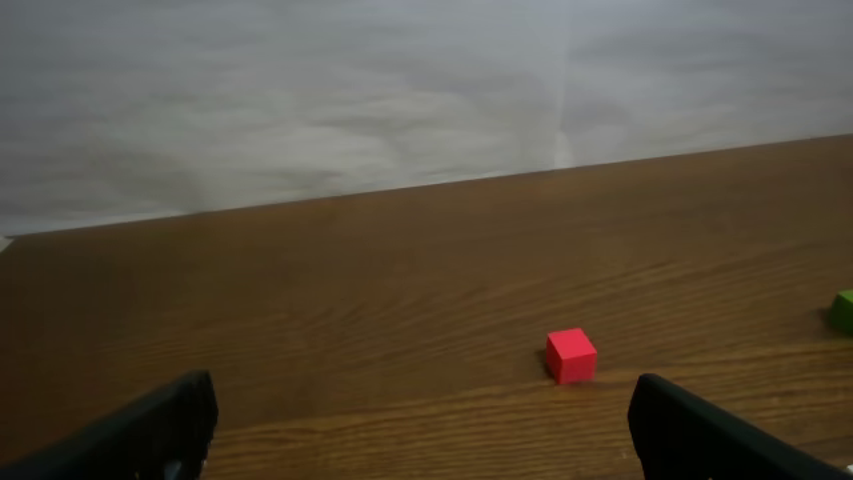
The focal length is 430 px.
### An arrow in the image starts at the green cube at x=843, y=310 and ends at the red cube at x=572, y=356. Ignoring vertical movement, which way does it point, right or left?
Options: left | right
left

### Suppose the green cube at x=843, y=310 is moved to where the red cube at x=572, y=356 now sits. Which way does it go in the image, right or left?
Options: left | right
left

